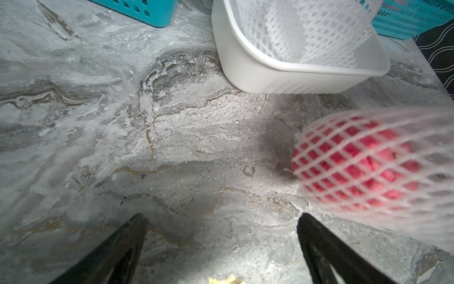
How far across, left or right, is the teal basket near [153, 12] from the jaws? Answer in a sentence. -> It's 7.6 cm to the left.
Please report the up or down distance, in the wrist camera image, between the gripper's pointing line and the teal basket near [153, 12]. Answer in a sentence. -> That's 12.1 cm up, gripper frame.
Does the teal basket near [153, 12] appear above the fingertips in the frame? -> Yes.
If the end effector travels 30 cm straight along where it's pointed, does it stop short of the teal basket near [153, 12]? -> No
